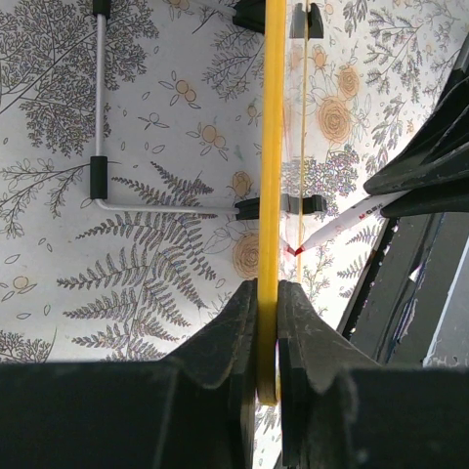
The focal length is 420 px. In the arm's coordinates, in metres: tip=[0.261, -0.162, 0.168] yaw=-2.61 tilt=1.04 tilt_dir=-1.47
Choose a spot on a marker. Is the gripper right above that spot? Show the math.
Marker: at (356, 214)
Going straight down, the gripper lands at: (138, 271)
Offset right in the image ≈ 0.089 m
Offset up in the image ≈ 0.036 m
Image right, in the arm's axes = (cos(yaw), sin(yaw)) = (cos(-2.61), sin(-2.61)) = (-0.862, -0.507)
Image up, in the arm's axes = (-sin(yaw), cos(yaw)) = (0.507, -0.862)
Move = offset right × image right + offset up × image up = 0.089 × (-0.862, -0.507) + 0.036 × (0.507, -0.862) = (-0.058, -0.076) m
New position = tip + move = (0.261, -0.162) + (-0.058, -0.076) = (0.203, -0.238) m
Distance to move = √((-0.058)² + (-0.076)²) = 0.096 m
Lined up (within 0.02 m)? 0.096 ≥ 0.02, so no
